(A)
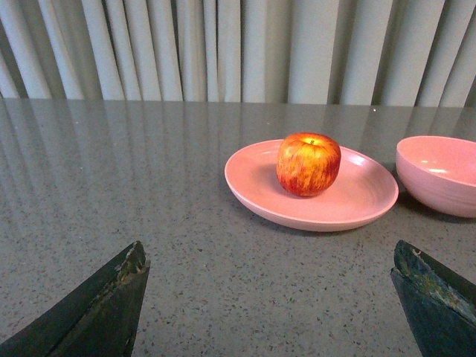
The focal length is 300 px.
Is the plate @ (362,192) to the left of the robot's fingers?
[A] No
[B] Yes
A
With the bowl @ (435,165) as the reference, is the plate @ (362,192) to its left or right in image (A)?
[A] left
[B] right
A
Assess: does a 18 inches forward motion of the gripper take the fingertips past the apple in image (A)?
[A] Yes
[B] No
A
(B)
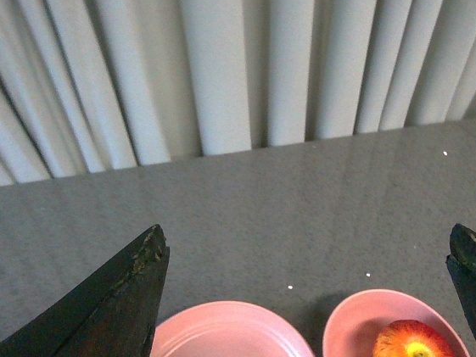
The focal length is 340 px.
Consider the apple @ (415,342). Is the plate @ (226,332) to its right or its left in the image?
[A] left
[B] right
A
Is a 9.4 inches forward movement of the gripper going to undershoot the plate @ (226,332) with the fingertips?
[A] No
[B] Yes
A
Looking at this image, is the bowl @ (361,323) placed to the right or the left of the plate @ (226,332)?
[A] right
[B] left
A
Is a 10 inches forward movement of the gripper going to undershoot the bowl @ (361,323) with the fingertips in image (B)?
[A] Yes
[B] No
B
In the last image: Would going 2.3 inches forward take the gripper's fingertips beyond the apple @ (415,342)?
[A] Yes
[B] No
B
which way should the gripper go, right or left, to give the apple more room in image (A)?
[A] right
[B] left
B
